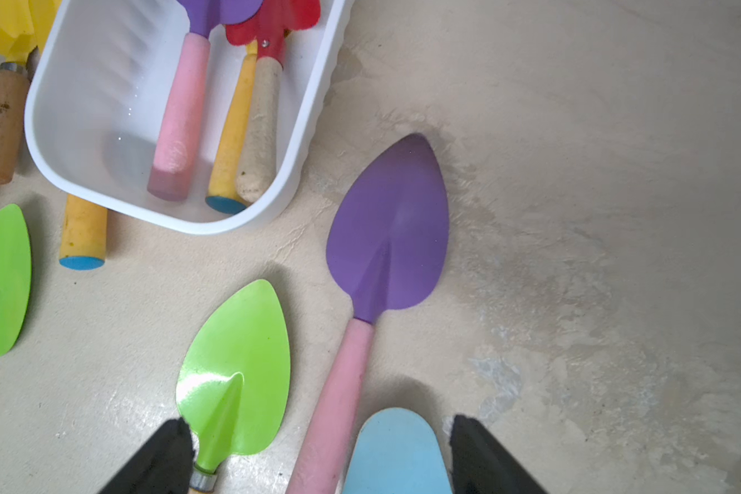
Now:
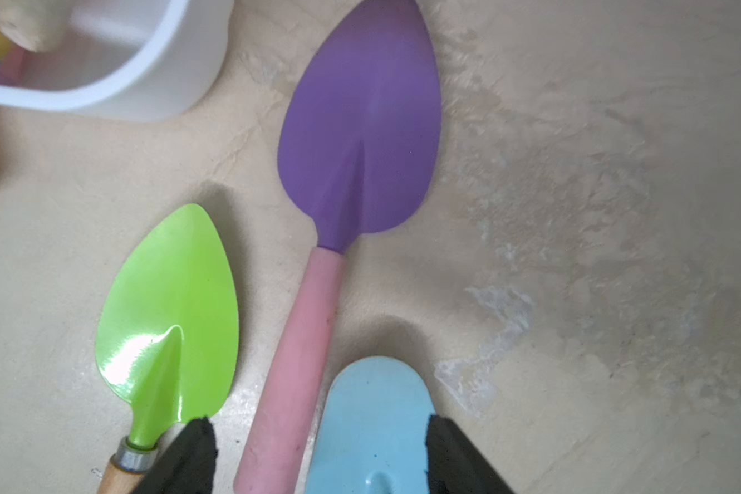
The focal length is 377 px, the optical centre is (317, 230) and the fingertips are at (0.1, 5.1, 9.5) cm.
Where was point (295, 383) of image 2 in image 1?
[333, 424]
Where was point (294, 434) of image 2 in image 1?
[332, 464]
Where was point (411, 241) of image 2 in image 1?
[425, 318]
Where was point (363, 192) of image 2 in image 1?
[389, 279]
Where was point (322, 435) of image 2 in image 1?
[350, 472]
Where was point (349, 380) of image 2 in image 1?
[375, 426]
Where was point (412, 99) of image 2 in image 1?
[427, 213]
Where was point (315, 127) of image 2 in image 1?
[355, 228]
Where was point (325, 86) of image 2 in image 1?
[364, 200]
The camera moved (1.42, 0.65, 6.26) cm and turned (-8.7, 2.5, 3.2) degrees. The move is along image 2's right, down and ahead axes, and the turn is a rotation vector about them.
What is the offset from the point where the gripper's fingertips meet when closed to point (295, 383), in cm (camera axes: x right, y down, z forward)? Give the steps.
In image 1: (333, 424)
Lens distortion: small
Without the rotation = (333, 424) rotated by (8.7, -2.5, -3.2) degrees = (325, 356)
Shift in x = 325 - 295 = 30 px
Pixels from centre = 325 - 317 = 8 px
Depth = (focal length * move right - pixels from centre * move ahead) / shift = (377 * 1.42 - 8 * 6.26) / 30 = (535.34 - 50.08) / 30 = 485.26 / 30 = 16.2 cm
Right of the camera ~ -1.0 cm
Down from the camera ~ 6.1 cm
Offset = (right, down, depth) - fingertips = (-1.0, 6.1, 16.2) - (0.1, 5.1, 9.5) = (-1.1, 1.0, 6.7) cm
Between the fingers? no
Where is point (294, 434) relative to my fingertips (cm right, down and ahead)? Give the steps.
In image 1: (332, 464)
Lens distortion: small, but non-square pixels can throw off triangulation
Estimated depth ~ 15.8 cm
Right of the camera ~ -1.0 cm
Down from the camera ~ 8.0 cm
Offset = (right, down, depth) - fingertips = (-1.0, 8.0, 15.8) - (0.1, 5.1, 9.5) = (-1.1, 2.9, 6.3) cm
Between the fingers? no
